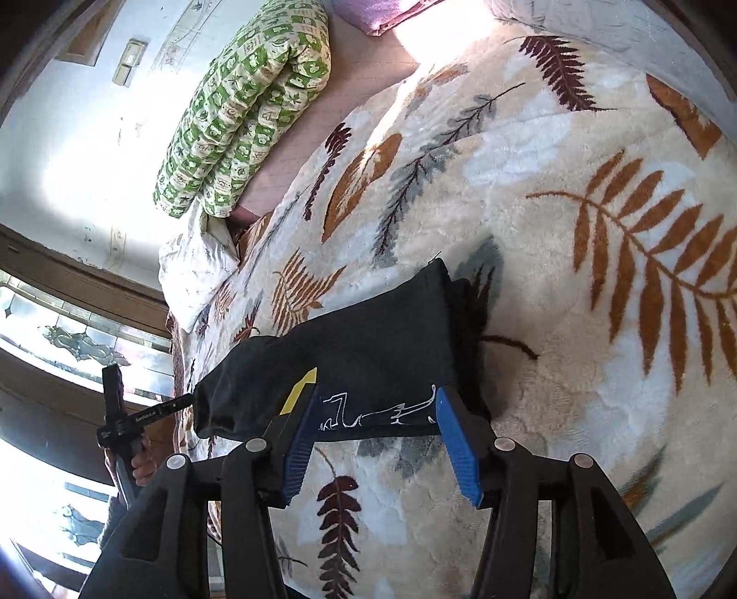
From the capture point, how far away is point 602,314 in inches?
4.28

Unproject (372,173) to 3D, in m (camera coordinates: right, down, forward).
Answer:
(-0.004, -0.179, 0.323)

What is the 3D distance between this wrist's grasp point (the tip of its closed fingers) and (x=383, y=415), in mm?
54

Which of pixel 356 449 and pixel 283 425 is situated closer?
pixel 283 425

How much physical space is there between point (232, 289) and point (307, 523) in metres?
0.564

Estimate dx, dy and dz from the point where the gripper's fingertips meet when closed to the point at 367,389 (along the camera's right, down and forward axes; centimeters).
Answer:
(-0.7, 1.6, 7.0)

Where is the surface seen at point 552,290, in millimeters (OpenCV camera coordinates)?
(98, -14, 134)

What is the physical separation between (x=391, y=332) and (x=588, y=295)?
0.131 m

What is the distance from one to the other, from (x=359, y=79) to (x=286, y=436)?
555mm

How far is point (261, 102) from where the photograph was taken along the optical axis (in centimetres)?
36.4

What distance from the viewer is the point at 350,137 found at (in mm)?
432

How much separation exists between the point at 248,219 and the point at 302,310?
46.6 centimetres

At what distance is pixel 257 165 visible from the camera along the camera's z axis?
484 millimetres

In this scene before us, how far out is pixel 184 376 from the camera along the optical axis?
82.2 cm

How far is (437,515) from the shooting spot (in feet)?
0.440

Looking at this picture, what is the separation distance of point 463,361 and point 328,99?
0.524 m

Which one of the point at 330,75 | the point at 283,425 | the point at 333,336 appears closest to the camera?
the point at 283,425

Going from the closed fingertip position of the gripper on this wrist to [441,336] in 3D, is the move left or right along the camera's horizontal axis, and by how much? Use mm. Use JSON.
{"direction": "right", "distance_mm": 36}

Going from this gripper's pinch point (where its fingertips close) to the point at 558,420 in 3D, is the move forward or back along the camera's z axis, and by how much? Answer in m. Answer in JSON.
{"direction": "back", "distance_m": 0.020}

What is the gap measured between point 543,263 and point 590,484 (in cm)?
12.6

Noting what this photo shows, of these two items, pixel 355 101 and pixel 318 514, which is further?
pixel 355 101

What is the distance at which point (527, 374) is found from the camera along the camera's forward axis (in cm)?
13.1

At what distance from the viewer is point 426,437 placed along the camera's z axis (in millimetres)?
162

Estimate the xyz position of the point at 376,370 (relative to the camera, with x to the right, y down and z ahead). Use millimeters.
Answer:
(0, 39, 200)

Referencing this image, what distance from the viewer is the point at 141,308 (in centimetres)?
107.5

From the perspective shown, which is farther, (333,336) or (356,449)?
(333,336)

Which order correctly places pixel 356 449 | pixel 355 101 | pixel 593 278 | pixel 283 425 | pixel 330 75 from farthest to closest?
1. pixel 355 101
2. pixel 330 75
3. pixel 356 449
4. pixel 593 278
5. pixel 283 425
